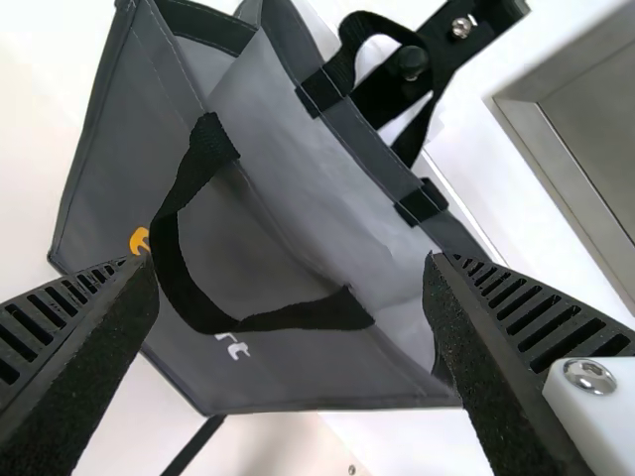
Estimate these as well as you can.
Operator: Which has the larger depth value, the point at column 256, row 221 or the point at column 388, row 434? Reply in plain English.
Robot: Of the pair the point at column 256, row 221 and the point at column 388, row 434, the one farther out is the point at column 388, row 434.
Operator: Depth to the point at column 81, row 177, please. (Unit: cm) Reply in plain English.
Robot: The distance between the lens and the point at column 81, row 177 is 32.6 cm.
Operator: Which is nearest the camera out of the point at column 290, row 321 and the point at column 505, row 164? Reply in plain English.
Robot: Between the point at column 290, row 321 and the point at column 505, row 164, the one closer to the camera is the point at column 290, row 321.
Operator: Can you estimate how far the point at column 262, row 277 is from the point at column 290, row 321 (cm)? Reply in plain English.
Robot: The point at column 262, row 277 lies at a distance from the point at column 290, row 321 of about 3.4 cm.
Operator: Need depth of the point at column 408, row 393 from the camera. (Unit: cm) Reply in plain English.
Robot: The point at column 408, row 393 is at a depth of 25.1 cm.
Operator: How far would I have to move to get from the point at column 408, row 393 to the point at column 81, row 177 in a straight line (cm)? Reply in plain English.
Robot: The distance of the point at column 408, row 393 from the point at column 81, row 177 is about 30.8 cm.
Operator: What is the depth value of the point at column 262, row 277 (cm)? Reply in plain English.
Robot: Measured from the camera, the point at column 262, row 277 is 24.3 cm away.
